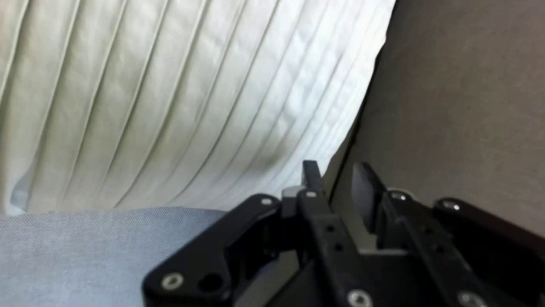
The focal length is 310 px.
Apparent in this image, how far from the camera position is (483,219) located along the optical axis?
0.111 m

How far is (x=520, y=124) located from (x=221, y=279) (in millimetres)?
273

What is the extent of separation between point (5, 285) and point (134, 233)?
0.086 m

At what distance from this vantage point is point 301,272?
8.8 cm

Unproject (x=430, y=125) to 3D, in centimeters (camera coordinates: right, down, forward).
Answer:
(14.9, -2.8, 29.9)

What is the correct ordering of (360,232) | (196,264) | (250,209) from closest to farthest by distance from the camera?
1. (196,264)
2. (250,209)
3. (360,232)

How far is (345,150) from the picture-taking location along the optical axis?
1.258 ft

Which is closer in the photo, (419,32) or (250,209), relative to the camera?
(250,209)

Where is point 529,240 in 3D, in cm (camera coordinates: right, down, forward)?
(8.1, 2.8, 10.0)

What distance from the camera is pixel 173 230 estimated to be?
0.276 m

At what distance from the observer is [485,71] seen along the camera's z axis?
27.1 cm

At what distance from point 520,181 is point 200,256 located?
264 millimetres

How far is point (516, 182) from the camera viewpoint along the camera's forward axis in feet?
0.810

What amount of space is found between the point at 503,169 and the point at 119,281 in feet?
1.070

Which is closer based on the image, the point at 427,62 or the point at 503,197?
the point at 503,197

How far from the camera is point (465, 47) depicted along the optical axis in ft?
0.936

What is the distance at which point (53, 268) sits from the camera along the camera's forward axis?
0.754 ft

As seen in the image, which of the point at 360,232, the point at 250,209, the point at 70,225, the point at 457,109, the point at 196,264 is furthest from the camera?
the point at 360,232

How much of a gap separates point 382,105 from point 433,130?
0.065m

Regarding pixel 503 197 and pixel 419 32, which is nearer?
pixel 503 197

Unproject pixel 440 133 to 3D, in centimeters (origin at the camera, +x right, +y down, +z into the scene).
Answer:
(15.4, -1.9, 29.1)

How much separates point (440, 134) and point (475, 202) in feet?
0.221

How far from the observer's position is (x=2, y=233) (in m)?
0.208
